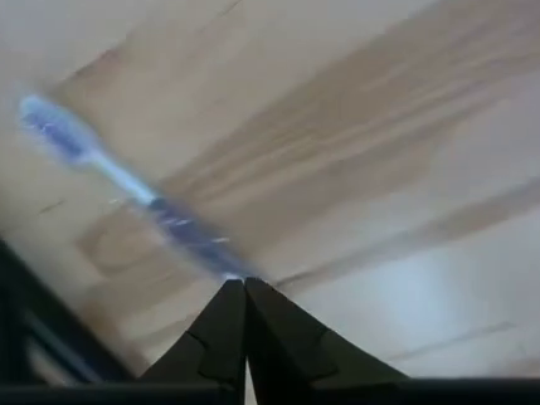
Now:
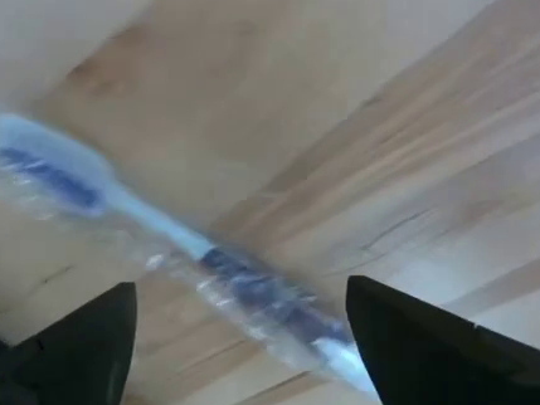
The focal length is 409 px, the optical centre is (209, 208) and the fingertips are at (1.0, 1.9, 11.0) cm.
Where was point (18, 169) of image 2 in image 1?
[34, 128]
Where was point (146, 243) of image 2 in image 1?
[113, 188]
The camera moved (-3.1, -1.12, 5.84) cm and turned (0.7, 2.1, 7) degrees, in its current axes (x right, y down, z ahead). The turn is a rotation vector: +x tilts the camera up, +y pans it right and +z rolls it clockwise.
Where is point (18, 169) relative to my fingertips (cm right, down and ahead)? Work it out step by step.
Match in image 1: (34, 128)
Lens distortion: small
Corrected for the turn = (34, 128) rotated by (-0.7, -2.1, -7) degrees = (8, 155)
Parallax in y = 155 − 169 = -14 px
Pixels from centre = 155 − 208 = -53 px
Depth = (focal length × move down − pixels from centre × move ahead) ÷ parallax = (409 × (-1.12) − (-53) × 5.84) ÷ (-14) = (-458.08 − (-309.52)) ÷ (-14) = -148.56 ÷ (-14) = 10.6 cm
Right of the camera = (x − centre x) × depth ÷ focal length = (18 − 209) × 10.6 ÷ 409 = -5.0 cm
Down from the camera = (y − centre y) × depth ÷ focal length = (169 − 208) × 10.6 ÷ 409 = -1.0 cm
From the fingertips = (right, down, depth) − fingertips = (-5.0, -1.0, 10.6) − (1.0, 1.9, 11.0) = (-6.0, -2.9, -0.4) cm
Would the fingertips close on that exact spot? no
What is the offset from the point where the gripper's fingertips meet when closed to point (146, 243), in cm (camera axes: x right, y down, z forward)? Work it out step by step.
Match in image 1: (113, 188)
Lens distortion: small
Corrected for the turn = (113, 188) rotated by (-0.7, -2.1, -7) degrees = (96, 206)
Parallax in x = 96 − 146 = -50 px
Pixels from centre = 96 − 209 = -113 px
Depth = (focal length × move right − pixels from centre × move ahead) ÷ parallax = (409 × (-3.1) − (-113) × 5.84) ÷ (-50) = (-1267.9 − (-659.92)) ÷ (-50) = -607.98 ÷ (-50) = 12.2 cm
Right of the camera = (x − centre x) × depth ÷ focal length = (146 − 209) × 12.2 ÷ 409 = -1.9 cm
Down from the camera = (y − centre y) × depth ÷ focal length = (243 − 208) × 12.2 ÷ 409 = 1.0 cm
From the fingertips = (right, down, depth) − fingertips = (-1.9, 1.0, 12.2) − (1.0, 1.9, 11.0) = (-2.9, -0.9, 1.2) cm
Would the fingertips close on that exact spot? maybe
